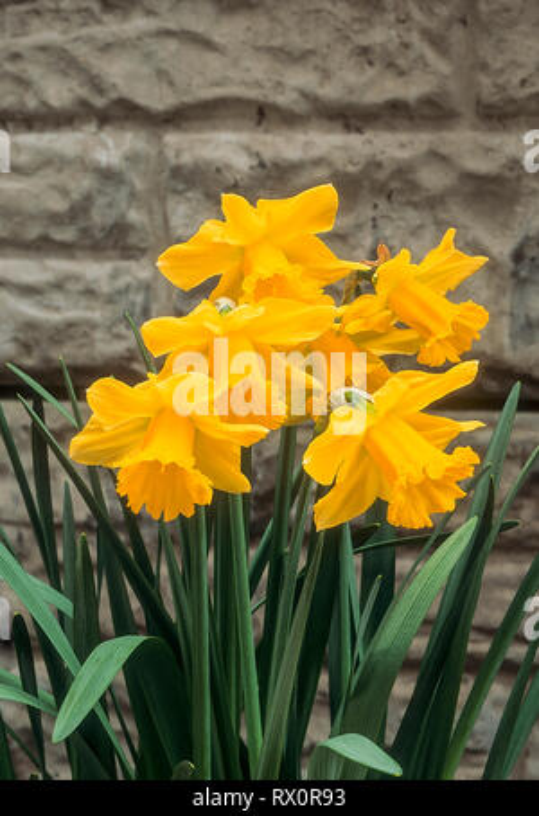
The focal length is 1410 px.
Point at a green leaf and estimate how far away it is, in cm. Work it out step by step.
Position in the image: (399, 638)
Opposite edges: (342, 777), (469, 520)
Span in the image = √((469 - 342)² + (777 - 520)²) = 287 px
Real span ≈ 12.2 cm
Depth = focal length × real span / span in the image = 1410 × 12.2 / 287 = 59.9 cm
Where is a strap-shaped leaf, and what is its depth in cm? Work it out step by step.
Position in the image: (94, 682)
Opposite edges: (53, 741), (130, 635)
Span in the image = √((130 - 53)² + (741 - 635)²) = 131 px
Real span ≈ 5.3 cm
Depth = focal length × real span / span in the image = 1410 × 5.3 / 131 = 57.0 cm
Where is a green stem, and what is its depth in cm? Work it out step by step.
Position in the image: (245, 633)
Opposite edges: (234, 496), (252, 773)
Span in the image = √((252 - 234)² + (773 - 496)²) = 278 px
Real span ≈ 12.2 cm
Depth = focal length × real span / span in the image = 1410 × 12.2 / 278 = 61.9 cm
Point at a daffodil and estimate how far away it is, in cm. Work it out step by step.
Position in the image: (263, 248)
Opposite edges: (159, 266), (363, 265)
Span in the image = √((363 - 159)² + (266 - 265)²) = 204 px
Real span ≈ 8.5 cm
Depth = focal length × real span / span in the image = 1410 × 8.5 / 204 = 58.8 cm
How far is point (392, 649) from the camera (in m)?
0.595
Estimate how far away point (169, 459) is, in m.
0.523
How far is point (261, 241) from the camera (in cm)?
58.3
